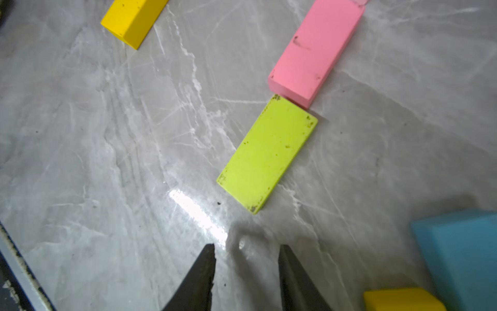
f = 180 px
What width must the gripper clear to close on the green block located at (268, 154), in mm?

30 mm

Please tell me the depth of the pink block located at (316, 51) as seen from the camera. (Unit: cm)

10.1 cm

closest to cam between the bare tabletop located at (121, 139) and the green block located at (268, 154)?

the green block

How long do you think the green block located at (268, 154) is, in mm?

61 mm

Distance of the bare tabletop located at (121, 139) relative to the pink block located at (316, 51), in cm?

15.4 cm

